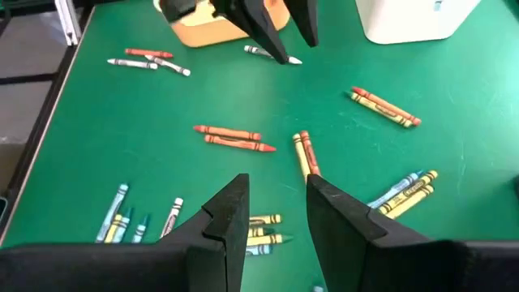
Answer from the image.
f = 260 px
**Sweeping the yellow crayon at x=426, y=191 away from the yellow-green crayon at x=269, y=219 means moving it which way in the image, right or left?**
right

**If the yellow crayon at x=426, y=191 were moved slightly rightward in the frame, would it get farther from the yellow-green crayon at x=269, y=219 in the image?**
yes

